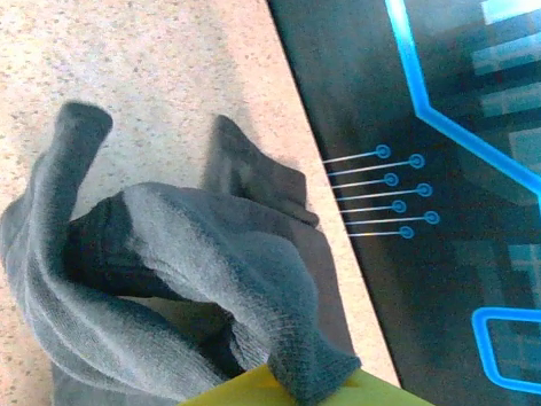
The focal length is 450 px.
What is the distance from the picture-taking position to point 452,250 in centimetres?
53.1

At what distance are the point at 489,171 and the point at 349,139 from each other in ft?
0.560

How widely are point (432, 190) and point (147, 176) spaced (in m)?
0.319

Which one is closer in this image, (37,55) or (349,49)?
(37,55)

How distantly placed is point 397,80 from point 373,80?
0.095 ft

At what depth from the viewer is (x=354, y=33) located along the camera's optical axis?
19.39 inches

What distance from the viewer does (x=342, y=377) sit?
0.078 meters

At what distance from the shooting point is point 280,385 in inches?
3.04

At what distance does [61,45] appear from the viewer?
14.33 inches

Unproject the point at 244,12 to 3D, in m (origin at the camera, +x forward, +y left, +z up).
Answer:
(0.507, 0.028, 0.213)

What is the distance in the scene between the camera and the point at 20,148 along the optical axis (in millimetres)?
337

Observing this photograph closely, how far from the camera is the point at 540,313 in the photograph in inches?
19.44

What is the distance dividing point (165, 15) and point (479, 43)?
0.986 ft

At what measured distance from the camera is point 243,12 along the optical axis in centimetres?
50.6

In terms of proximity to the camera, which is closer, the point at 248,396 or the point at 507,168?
the point at 248,396

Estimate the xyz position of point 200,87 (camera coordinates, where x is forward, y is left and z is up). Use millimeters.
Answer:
(456, 70, 115)

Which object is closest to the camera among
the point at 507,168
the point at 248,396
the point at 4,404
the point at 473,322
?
the point at 248,396
